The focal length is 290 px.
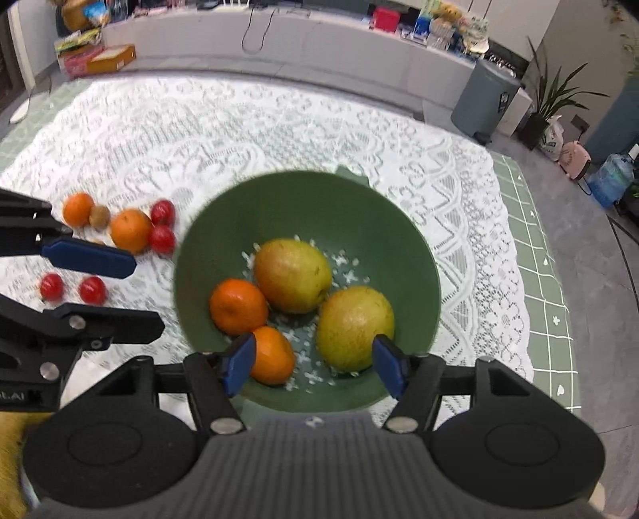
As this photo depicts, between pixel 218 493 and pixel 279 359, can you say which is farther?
pixel 279 359

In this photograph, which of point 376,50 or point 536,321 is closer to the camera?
point 536,321

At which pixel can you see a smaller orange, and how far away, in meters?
(78, 208), 0.261 meters

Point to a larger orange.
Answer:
[131, 231]

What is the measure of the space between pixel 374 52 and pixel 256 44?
660 mm

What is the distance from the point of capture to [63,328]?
8.0 centimetres

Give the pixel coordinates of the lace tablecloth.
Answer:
[280,132]

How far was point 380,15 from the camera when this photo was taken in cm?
115.4

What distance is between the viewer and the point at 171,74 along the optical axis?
1.29 m

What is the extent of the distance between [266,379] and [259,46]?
176.5 cm

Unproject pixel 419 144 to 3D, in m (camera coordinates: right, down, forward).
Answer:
(0.174, -0.208, 0.449)

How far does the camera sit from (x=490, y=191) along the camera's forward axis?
42.3 centimetres

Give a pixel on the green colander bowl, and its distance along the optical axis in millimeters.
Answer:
(224, 208), 236 millimeters

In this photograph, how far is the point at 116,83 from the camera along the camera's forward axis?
0.47 meters

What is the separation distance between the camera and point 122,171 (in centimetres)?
33.6

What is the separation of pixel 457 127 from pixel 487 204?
123.8 centimetres

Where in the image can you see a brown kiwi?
[99, 216]

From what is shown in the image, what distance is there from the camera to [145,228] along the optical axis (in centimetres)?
26.6

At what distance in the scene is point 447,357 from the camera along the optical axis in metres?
0.27

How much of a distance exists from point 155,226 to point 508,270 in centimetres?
43.0

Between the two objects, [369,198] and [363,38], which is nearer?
[369,198]

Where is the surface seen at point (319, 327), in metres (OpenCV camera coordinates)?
(0.004, 0.046, 0.229)
